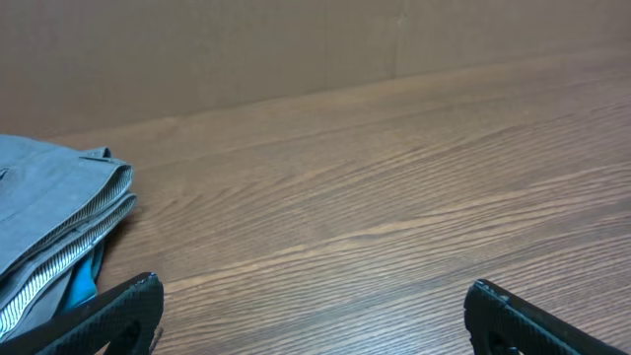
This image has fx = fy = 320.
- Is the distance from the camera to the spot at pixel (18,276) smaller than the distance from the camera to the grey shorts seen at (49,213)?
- yes
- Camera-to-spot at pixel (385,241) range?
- The camera is 31.4 cm from the spot at pixel (385,241).
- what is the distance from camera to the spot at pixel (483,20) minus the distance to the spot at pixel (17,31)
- By about 19.7 cm.
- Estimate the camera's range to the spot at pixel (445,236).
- I'd say 31.5 cm.
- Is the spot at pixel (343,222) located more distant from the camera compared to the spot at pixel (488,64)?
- no
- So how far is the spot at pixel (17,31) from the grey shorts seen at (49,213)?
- Close to 35.8 cm.
